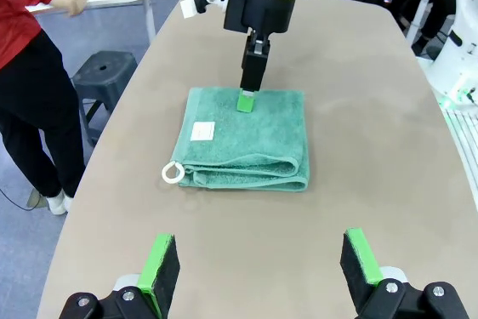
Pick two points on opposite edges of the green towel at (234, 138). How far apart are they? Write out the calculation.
True size ≈ 18.1 cm
Edges: (178, 136), (306, 141)
Apparent size = √((306 − 178)² + (141 − 136)²) = 128 px
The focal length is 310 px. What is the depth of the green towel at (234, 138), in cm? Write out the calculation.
Distance = focal length × true size ÷ apparent size = 310 × 18.1 ÷ 128 = 43.8 cm
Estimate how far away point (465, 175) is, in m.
0.439
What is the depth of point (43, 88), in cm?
72.1
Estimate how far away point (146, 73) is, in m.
0.537
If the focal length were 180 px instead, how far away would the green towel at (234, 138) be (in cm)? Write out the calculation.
Distance = focal length × true size ÷ apparent size = 180 × 18.1 ÷ 128 = 25.5 cm
